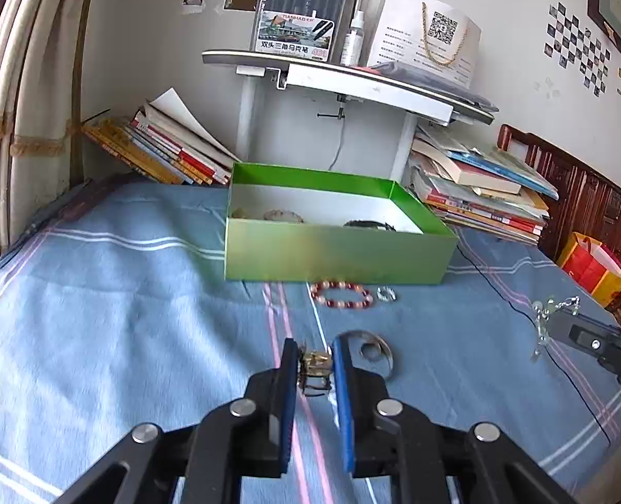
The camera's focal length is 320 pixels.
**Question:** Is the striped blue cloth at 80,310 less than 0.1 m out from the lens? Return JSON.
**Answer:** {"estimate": false}

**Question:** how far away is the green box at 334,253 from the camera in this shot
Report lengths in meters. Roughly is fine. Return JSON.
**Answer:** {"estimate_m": 0.34}

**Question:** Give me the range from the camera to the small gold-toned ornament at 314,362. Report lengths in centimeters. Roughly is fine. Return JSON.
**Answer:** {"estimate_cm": 11}

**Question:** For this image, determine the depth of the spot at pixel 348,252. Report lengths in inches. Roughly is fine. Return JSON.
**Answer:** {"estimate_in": 13}

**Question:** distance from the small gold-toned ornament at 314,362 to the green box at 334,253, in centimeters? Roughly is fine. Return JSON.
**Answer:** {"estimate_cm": 23}

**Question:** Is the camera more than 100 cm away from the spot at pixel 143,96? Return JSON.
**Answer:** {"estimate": false}

